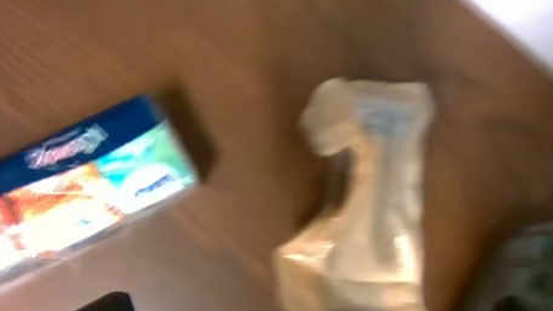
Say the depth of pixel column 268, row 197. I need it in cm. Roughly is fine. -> 34 centimetres
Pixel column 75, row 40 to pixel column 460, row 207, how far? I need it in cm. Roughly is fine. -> 37 centimetres
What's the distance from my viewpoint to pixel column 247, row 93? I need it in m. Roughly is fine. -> 0.35 metres
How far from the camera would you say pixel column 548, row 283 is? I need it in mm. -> 251 millimetres
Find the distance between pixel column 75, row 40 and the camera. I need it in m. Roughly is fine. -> 0.34 metres
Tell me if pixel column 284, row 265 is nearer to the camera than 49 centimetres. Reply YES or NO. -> YES
